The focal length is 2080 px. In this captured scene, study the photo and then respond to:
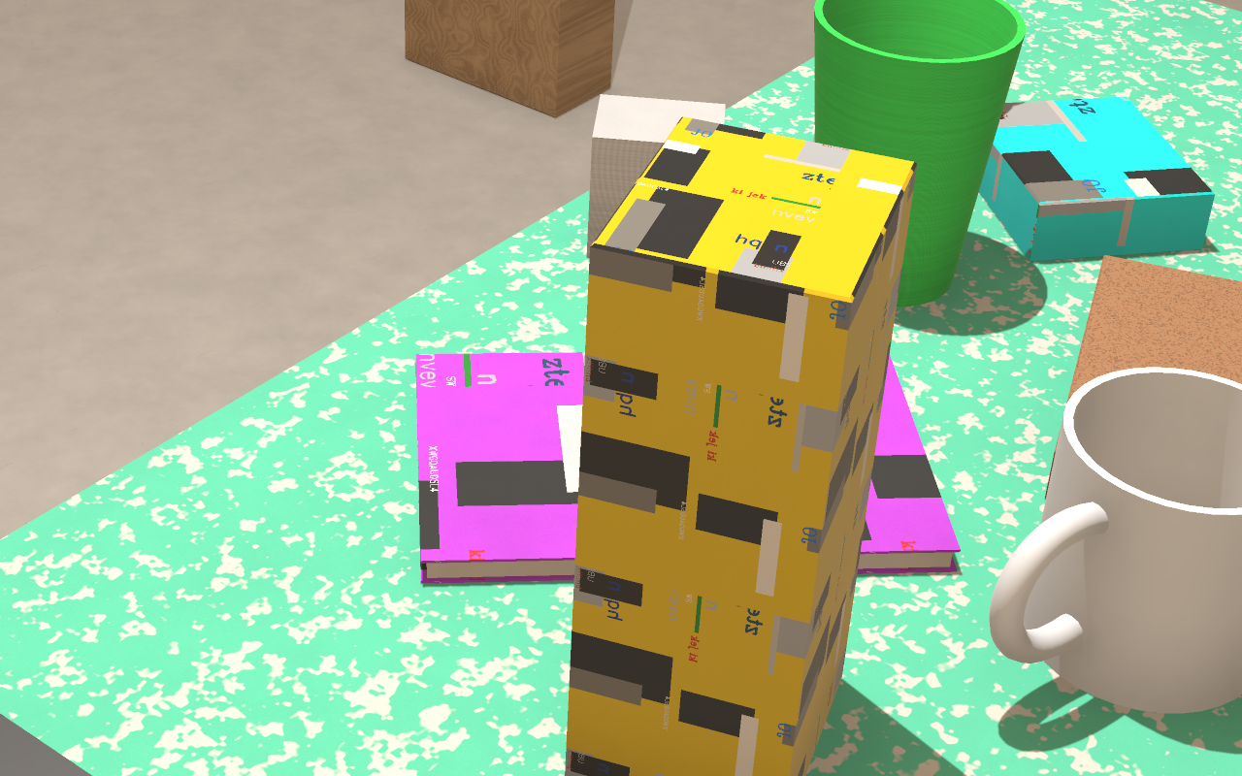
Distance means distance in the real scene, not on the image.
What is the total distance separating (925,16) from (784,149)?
29.8cm

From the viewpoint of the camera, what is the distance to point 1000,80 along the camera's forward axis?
0.76 metres

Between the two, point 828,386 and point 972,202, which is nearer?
point 828,386

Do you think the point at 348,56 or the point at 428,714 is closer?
the point at 428,714

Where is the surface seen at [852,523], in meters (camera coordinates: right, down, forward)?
(0.064, 0.037, 0.572)

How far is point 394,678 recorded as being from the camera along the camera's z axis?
62.4cm

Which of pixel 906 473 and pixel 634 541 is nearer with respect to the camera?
pixel 634 541

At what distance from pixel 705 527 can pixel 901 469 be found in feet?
0.65

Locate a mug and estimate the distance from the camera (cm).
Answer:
[1136,551], 60.0 cm

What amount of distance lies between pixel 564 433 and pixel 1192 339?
237mm

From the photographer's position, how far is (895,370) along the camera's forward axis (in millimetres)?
761

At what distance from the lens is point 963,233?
31.85 inches

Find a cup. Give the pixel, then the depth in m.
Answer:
(919,109), 0.755 m

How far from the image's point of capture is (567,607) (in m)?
0.66

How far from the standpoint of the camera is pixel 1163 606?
606mm

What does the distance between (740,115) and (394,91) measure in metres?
2.02

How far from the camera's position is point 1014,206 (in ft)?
2.82

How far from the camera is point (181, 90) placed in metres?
2.88

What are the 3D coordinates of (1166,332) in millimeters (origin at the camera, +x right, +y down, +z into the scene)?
(202, -21, 769)
